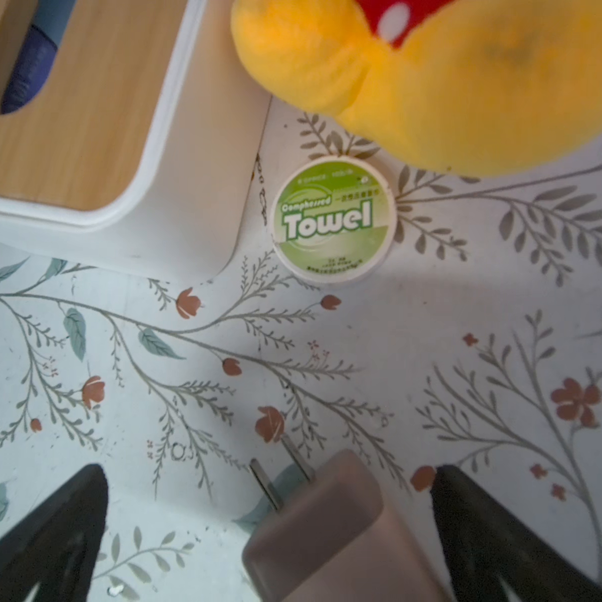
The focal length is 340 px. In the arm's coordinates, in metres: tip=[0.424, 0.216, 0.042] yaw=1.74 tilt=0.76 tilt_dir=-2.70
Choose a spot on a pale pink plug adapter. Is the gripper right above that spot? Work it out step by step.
Pale pink plug adapter: pixel (333, 548)
Spot straight below the gripper: (290, 468)
Error right in the picture: about 0.017 m
Error up in the picture: about -0.012 m
Picture right, in the arm's axes = (cos(yaw), sin(yaw)) = (cos(1.74), sin(1.74)) = (-0.168, 0.986)
Picture up, in the arm's axes = (-sin(yaw), cos(yaw)) = (-0.986, -0.168)
Move = error right * picture right + error up * picture up = 0.017 * (-0.168, 0.986) + (-0.012) * (-0.986, -0.168) = (0.009, 0.019) m
New position = tip + move = (0.424, 0.216) + (0.009, 0.019) = (0.433, 0.235) m
Length of the move = sqrt(0.009^2 + 0.019^2) = 0.021 m
Lined up (within 0.02 m)? 0.021 >= 0.02, so no
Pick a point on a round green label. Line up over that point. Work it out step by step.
Round green label: pixel (333, 211)
Spot straight below the gripper: (290, 468)
Error right in the picture: about 0.019 m
Error up in the picture: about 0.083 m
Picture right, in the arm's axes = (cos(yaw), sin(yaw)) = (cos(1.74), sin(1.74)) = (-0.168, 0.986)
Picture up, in the arm's axes = (-sin(yaw), cos(yaw)) = (-0.986, -0.168)
Move = error right * picture right + error up * picture up = 0.019 * (-0.168, 0.986) + 0.083 * (-0.986, -0.168) = (-0.085, 0.005) m
New position = tip + move = (0.424, 0.216) + (-0.085, 0.005) = (0.339, 0.221) m
Length of the move = sqrt((-0.085)^2 + 0.005^2) = 0.085 m
Already lined up (within 0.02 m)? 0.085 >= 0.02, so no
